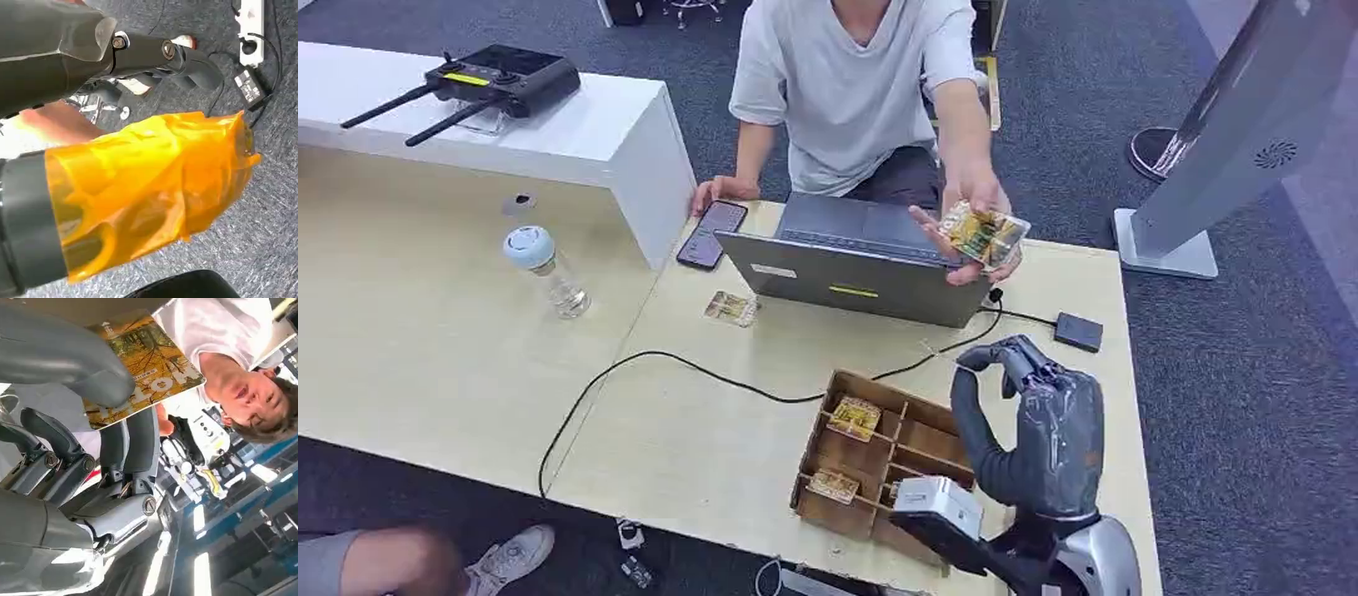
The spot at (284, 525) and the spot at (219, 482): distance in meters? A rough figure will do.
Somewhere around 0.6 meters.

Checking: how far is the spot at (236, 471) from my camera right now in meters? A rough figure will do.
Close to 2.1 meters.

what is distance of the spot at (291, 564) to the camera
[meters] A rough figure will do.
That's 2.0 meters.

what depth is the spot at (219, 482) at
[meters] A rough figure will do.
The camera is 2.1 meters from the spot at (219, 482).

